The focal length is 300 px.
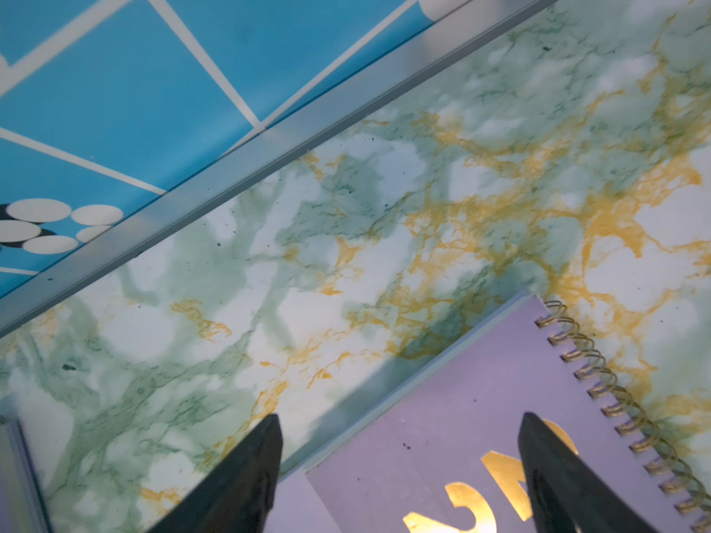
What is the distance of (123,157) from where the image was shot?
19.3cm

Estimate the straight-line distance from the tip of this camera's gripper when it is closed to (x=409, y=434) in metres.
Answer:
0.061

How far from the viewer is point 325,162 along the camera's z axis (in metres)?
0.171

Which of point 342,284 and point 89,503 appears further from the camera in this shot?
point 89,503

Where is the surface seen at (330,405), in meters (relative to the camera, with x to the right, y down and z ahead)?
(-0.012, 0.069, 0.162)

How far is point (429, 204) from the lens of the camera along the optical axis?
153 mm

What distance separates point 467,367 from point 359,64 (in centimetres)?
18.2

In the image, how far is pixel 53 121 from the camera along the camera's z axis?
6.37 inches

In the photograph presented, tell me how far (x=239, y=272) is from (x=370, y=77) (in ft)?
0.436

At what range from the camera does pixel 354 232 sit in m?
0.163

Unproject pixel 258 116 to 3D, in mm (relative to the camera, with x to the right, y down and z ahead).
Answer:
(-61, -91, 199)

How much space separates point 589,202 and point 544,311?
0.054 metres

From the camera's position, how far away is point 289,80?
0.184 meters

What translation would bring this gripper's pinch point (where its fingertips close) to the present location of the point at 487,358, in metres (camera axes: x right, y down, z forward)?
(0.052, -0.007, 0.044)

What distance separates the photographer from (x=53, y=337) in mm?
216

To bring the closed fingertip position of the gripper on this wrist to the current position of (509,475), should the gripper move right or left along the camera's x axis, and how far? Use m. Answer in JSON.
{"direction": "right", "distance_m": 0.059}

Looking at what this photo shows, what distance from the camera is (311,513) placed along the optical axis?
160 millimetres

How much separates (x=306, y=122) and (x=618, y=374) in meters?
0.208

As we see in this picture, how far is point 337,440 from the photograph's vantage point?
15.8 centimetres

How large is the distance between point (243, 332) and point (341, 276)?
65 mm

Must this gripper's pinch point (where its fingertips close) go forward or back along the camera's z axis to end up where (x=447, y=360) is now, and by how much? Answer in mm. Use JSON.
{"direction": "forward", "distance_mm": 49}

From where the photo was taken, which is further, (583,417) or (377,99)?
(377,99)

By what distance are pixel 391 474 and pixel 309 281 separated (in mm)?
101

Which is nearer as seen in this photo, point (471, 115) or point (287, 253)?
point (471, 115)

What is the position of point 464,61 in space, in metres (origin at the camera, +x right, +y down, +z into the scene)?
(0.059, -0.103, 0.152)
